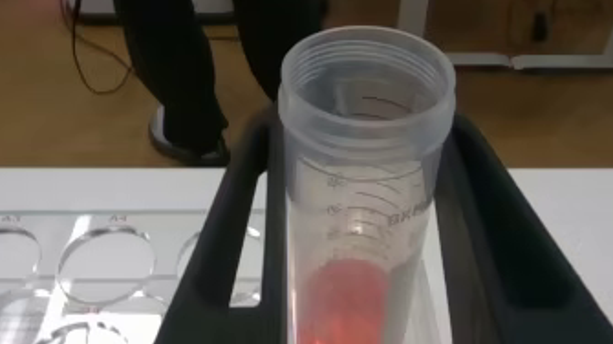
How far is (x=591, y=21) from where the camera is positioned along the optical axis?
1872 millimetres

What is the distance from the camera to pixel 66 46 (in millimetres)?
1725

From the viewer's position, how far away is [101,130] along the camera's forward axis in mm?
1446

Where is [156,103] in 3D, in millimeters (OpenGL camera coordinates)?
(-387, 178, -1524)

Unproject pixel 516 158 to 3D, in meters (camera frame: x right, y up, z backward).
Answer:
(0.494, 0.033, -1.384)

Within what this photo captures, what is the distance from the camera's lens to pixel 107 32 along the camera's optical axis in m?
1.79

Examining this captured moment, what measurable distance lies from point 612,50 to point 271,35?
1059 millimetres

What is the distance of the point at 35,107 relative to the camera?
4.963ft

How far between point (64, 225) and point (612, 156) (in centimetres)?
144.3

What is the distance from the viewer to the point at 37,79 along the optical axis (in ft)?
5.26

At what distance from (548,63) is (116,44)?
1.25 m

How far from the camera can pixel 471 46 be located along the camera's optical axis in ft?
5.75

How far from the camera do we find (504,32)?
1819 mm

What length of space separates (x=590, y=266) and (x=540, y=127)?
1294 mm

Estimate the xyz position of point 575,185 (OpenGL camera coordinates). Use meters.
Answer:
(0.138, -0.007, -0.303)

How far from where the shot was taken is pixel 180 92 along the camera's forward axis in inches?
46.37

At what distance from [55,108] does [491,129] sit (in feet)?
3.62
